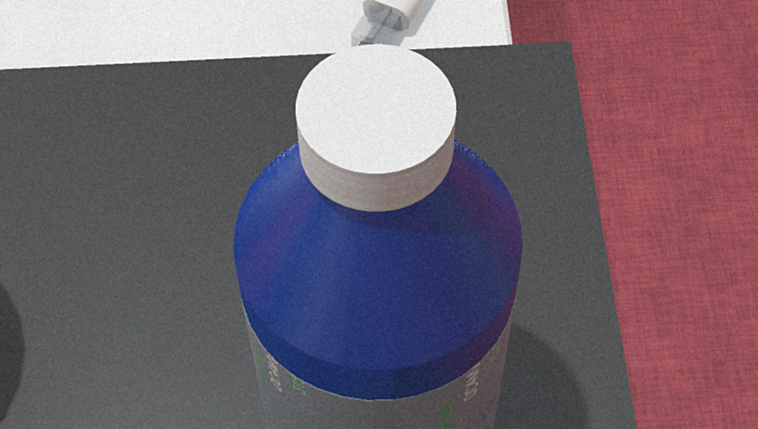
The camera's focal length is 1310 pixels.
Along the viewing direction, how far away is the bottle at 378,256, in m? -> 0.257 meters.
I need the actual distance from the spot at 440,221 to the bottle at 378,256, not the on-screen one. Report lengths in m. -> 0.014 meters.
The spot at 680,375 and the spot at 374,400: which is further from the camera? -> The spot at 680,375.
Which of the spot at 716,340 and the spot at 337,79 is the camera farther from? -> The spot at 716,340.
